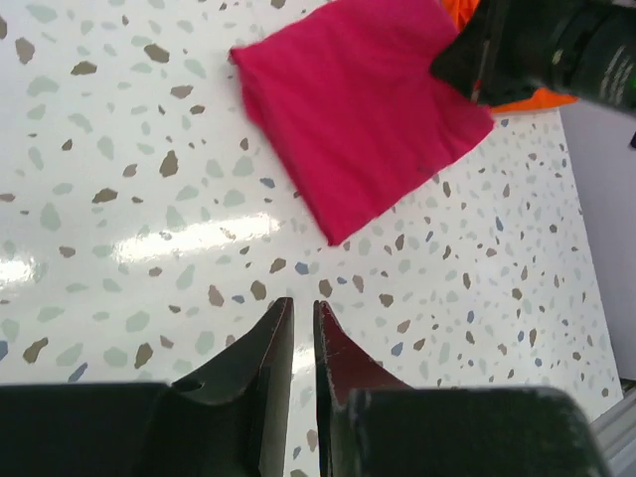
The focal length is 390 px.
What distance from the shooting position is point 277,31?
1.233 feet

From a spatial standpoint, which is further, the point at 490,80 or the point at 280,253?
the point at 280,253

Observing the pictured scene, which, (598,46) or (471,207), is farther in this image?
(471,207)

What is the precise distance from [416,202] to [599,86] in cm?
24.9

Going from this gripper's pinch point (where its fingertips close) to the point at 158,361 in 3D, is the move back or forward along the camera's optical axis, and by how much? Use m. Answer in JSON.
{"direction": "forward", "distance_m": 0.172}

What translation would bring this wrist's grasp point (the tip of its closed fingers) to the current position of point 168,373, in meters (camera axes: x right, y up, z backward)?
(-0.123, -0.086, -0.174)

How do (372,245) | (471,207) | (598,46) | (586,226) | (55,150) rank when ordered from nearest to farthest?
(598,46) < (55,150) < (372,245) < (471,207) < (586,226)

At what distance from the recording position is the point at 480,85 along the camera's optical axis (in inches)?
11.63

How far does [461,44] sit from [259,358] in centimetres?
33.1

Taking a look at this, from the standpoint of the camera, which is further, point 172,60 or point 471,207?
point 471,207

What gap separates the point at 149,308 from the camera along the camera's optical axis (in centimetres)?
32.1

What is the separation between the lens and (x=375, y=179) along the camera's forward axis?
0.388 metres

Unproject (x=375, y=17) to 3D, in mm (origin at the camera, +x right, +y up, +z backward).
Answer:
(50, 221, -379)

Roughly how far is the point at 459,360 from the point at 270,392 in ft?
1.490

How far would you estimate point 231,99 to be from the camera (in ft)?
1.226

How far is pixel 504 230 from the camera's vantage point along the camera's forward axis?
0.539 m

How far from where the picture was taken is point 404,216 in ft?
1.503

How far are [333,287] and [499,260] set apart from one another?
0.859 ft

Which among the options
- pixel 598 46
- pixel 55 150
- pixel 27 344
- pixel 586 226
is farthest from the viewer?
pixel 586 226

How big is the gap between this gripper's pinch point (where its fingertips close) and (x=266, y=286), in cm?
22.8

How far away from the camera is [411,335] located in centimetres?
44.4

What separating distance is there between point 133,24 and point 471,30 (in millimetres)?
290

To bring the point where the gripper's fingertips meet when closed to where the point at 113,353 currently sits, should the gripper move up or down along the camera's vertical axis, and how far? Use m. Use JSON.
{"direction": "down", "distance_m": 0.064}

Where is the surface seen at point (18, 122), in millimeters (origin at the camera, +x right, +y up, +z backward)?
(-234, 91, -293)

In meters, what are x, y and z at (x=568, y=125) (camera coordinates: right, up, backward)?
(0.421, 0.200, -0.660)

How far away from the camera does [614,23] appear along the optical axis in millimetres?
223

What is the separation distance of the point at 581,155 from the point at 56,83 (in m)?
0.742
